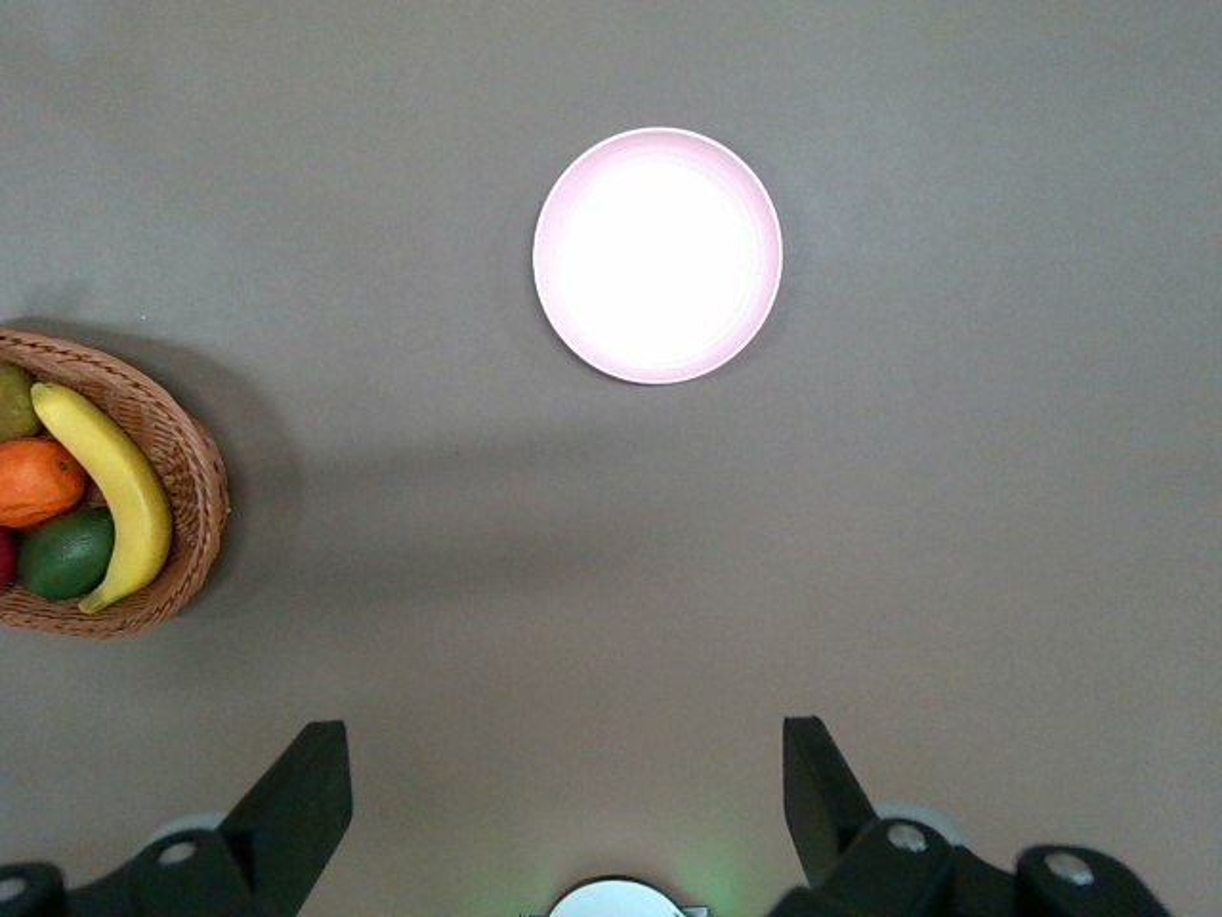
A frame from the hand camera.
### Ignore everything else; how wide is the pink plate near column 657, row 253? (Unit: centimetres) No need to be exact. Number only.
20

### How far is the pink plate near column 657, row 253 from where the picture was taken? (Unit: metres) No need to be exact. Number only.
0.59

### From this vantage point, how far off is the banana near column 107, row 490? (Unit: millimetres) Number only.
599

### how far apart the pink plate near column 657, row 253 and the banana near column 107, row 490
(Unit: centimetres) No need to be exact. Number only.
49

